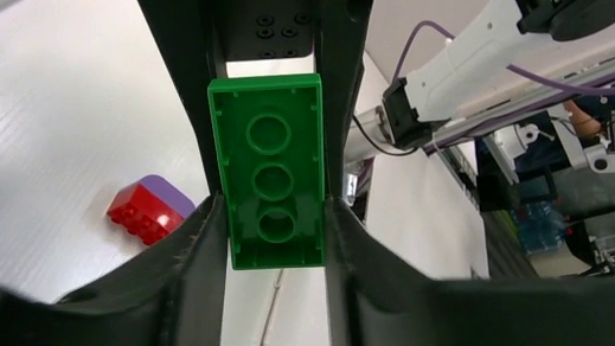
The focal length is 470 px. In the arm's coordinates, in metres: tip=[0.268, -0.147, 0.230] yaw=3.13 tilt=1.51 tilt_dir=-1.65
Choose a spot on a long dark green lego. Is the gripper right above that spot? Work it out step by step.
Long dark green lego: at (264, 116)
Spot straight below the gripper: (276, 207)
Offset right in the image ≈ -0.023 m
Offset up in the image ≈ 0.014 m
Image right, in the arm's axes = (cos(yaw), sin(yaw)) = (cos(3.13), sin(3.13)) = (-1.000, 0.012)
Image up, in the arm's axes = (-sin(yaw), cos(yaw)) = (-0.012, -1.000)
Move = offset right * image right + offset up * image up = -0.023 * (-1.000, 0.012) + 0.014 * (-0.012, -1.000) = (0.023, -0.014) m
Target = tip + move = (0.268, -0.147) + (0.023, -0.014) = (0.291, -0.161) m
Distance to move = sqrt(0.023^2 + (-0.014)^2) = 0.027 m
Lined up (within 0.02 m)? 0.027 >= 0.02, so no
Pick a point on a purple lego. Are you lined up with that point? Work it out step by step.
Purple lego: at (154, 184)
Spot straight below the gripper: (276, 207)
Offset right in the image ≈ 0.067 m, after correcting for the viewing angle (in raw pixels, the point is left of the landing spot)
Offset up in the image ≈ 0.121 m
Image right, in the arm's axes = (cos(yaw), sin(yaw)) = (cos(3.13), sin(3.13)) = (-1.000, 0.012)
Image up, in the arm's axes = (-sin(yaw), cos(yaw)) = (-0.012, -1.000)
Move = offset right * image right + offset up * image up = 0.067 * (-1.000, 0.012) + 0.121 * (-0.012, -1.000) = (-0.068, -0.120) m
Target = tip + move = (0.268, -0.147) + (-0.068, -0.120) = (0.200, -0.267) m
Distance to move = sqrt((-0.068)^2 + (-0.120)^2) = 0.138 m
Lined up (within 0.02 m)? 0.138 >= 0.02, so no
